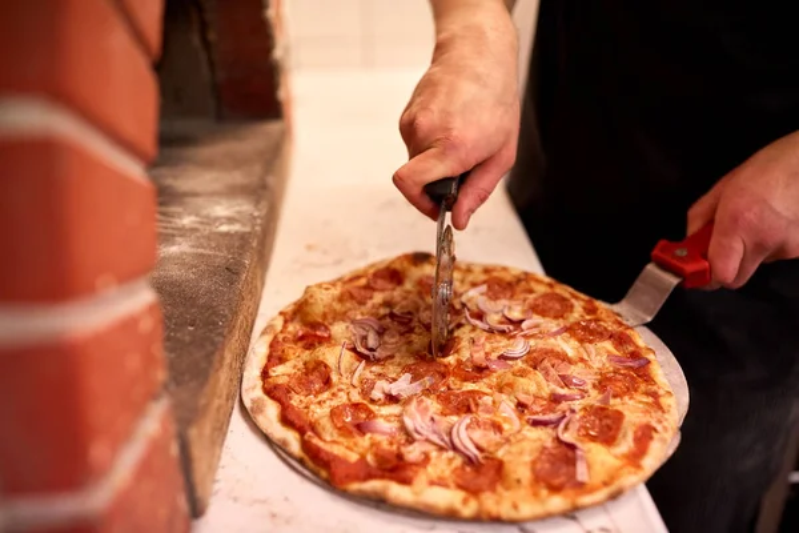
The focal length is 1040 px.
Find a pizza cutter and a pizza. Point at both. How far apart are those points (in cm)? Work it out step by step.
Pizza cutter: pixel (442, 259), depth ≈ 77.1 cm
Pizza: pixel (466, 405), depth ≈ 72.5 cm
Gap across the image ≈ 10.4 cm
Depth gap = 77.1 - 72.5 = 4.6 cm
Straight-line distance = √(gap across the image² + depth gap²) = √(10.4² + 4.6²) = 11.4 cm
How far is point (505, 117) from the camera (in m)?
0.835
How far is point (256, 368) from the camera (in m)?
0.764
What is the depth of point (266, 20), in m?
1.074
